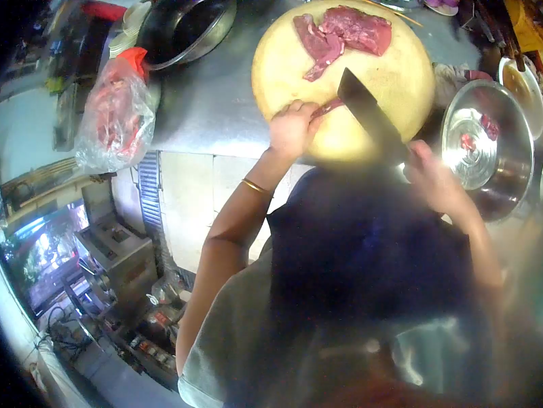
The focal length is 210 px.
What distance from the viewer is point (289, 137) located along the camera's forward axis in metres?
0.367

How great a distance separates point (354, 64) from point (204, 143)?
1.501ft

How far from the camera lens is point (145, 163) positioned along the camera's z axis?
1.751m

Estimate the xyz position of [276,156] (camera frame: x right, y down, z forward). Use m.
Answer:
(0.008, -0.087, 0.376)

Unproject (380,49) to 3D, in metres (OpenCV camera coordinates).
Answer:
(0.212, -0.322, 0.298)

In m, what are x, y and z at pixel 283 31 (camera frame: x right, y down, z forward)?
(0.014, -0.403, 0.364)

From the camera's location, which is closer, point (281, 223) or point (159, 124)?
point (281, 223)

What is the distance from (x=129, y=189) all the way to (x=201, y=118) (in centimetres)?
175.4

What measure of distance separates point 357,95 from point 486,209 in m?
0.404

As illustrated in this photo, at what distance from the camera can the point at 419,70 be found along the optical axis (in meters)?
0.292

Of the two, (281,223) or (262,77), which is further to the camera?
(262,77)

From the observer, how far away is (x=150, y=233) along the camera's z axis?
71.34 inches

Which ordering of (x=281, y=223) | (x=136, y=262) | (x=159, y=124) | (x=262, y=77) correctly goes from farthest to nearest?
1. (x=136, y=262)
2. (x=159, y=124)
3. (x=262, y=77)
4. (x=281, y=223)

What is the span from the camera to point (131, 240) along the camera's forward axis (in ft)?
5.559

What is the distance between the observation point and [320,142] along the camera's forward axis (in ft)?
1.350

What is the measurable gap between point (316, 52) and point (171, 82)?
1.774 ft

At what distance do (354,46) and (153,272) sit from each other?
2271mm

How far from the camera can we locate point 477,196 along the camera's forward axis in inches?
11.37

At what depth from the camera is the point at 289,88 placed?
40.5cm

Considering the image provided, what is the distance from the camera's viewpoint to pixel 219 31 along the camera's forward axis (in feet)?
1.319

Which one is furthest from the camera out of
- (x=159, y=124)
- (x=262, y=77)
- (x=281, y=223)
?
(x=159, y=124)

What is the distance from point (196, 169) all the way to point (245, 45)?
116.7cm

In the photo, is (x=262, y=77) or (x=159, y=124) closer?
(x=262, y=77)
